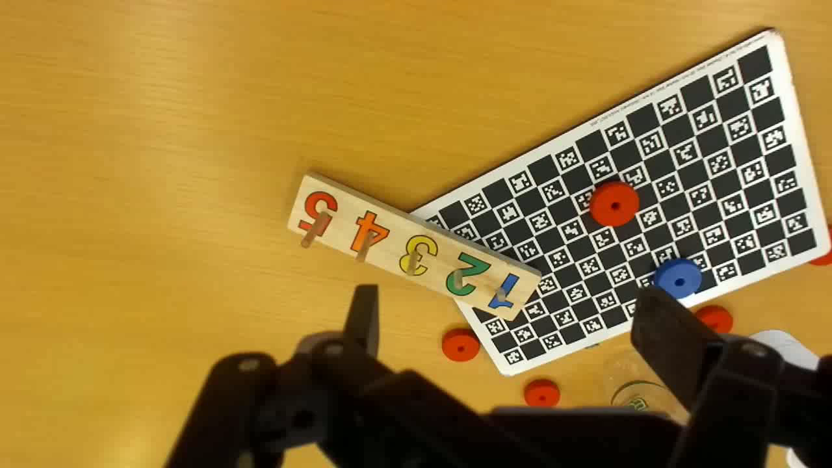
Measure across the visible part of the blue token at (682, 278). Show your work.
Actual span ≈ 3.9 cm
Endpoints: (661, 264), (697, 289)
Span in the image = sqrt((697 - 661)^2 + (289 - 264)^2) = 44 px
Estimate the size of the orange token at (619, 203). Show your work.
Actual span ≈ 3.9 cm
Endpoints: (589, 203), (639, 203)
Span in the image = 639 - 589 = 50 px
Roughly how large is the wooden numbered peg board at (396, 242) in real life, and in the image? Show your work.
Actual span ≈ 21.4 cm
Endpoints: (295, 200), (528, 297)
Span in the image = sqrt((528 - 295)^2 + (297 - 200)^2) = 252 px
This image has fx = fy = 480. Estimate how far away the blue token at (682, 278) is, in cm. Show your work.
Depth = focal length * actual span / span in the image = 480 * 3.9 / 44 = 42.5 cm
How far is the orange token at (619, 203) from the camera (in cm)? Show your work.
Depth = focal length * actual span / span in the image = 480 * 3.9 / 50 = 37.4 cm
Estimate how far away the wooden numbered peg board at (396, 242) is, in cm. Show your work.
Depth = focal length * actual span / span in the image = 480 * 21.4 / 252 = 40.8 cm
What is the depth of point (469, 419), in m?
0.085
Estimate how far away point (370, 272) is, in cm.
43.7
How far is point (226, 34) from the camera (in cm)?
34.0
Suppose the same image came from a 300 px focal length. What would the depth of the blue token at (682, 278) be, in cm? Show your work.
Depth = focal length * actual span / span in the image = 300 * 3.9 / 44 = 26.6 cm
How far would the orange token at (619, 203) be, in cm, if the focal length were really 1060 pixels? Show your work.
Depth = focal length * actual span / span in the image = 1060 * 3.9 / 50 = 82.7 cm
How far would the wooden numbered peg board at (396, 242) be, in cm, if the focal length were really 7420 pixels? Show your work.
Depth = focal length * actual span / span in the image = 7420 * 21.4 / 252 = 630.1 cm
